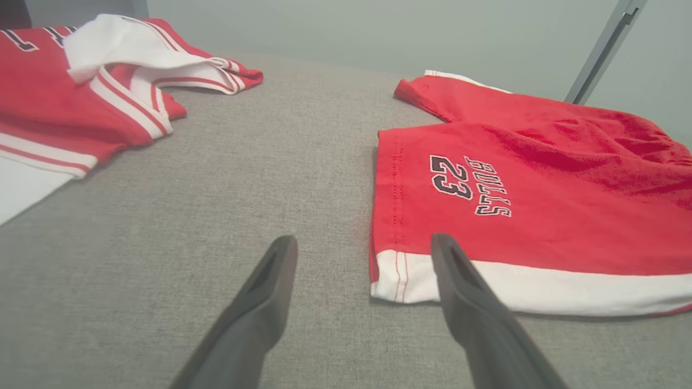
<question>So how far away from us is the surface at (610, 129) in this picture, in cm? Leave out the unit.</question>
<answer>35.0</answer>
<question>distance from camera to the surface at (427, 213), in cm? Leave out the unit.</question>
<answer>22.0</answer>
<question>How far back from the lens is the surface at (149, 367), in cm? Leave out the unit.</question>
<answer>14.8</answer>
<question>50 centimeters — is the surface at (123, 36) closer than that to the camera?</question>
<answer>yep</answer>
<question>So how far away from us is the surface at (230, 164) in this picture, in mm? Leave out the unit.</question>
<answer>240</answer>
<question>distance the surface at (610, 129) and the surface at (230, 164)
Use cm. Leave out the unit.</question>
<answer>38.7</answer>
